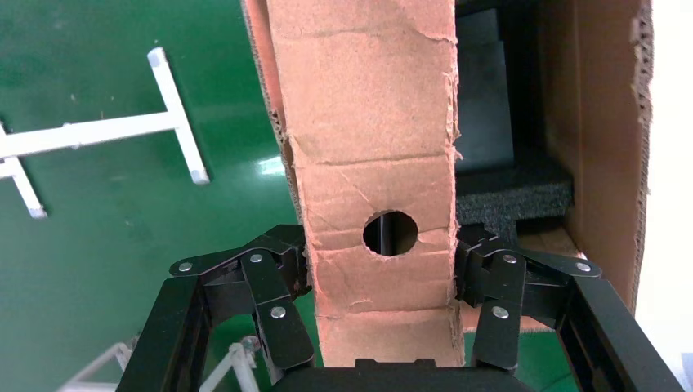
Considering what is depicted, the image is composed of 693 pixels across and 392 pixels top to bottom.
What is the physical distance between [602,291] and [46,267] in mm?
2398

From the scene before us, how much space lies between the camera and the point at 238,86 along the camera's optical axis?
116.9 cm

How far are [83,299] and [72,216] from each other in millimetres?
512

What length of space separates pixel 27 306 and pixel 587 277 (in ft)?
9.047

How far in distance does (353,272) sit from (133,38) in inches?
55.97

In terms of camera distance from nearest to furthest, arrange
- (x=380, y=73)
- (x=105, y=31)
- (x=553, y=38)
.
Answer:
(x=380, y=73)
(x=553, y=38)
(x=105, y=31)

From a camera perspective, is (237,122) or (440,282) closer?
(440,282)

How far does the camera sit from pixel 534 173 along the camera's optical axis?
448 mm

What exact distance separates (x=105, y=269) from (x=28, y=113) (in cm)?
74.9

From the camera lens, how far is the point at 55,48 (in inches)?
51.17

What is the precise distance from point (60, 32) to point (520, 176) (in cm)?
159.9

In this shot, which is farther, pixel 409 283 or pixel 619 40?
pixel 619 40

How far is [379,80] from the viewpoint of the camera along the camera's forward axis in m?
0.106

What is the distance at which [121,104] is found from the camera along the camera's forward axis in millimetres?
1325

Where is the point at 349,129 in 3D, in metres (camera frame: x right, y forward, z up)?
(0.001, 0.111, 0.022)

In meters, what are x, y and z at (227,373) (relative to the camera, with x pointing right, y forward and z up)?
(-0.500, 1.475, -0.724)

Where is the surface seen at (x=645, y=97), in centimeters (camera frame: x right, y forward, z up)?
(21.1, 25.0, 7.3)

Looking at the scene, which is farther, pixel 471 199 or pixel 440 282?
pixel 471 199

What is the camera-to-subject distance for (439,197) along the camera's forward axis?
0.382 ft

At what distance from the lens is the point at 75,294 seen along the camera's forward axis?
6.062ft

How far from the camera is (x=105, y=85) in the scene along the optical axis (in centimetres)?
131.1

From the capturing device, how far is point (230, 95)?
118.8 centimetres

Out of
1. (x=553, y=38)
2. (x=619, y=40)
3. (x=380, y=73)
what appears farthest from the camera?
(x=553, y=38)
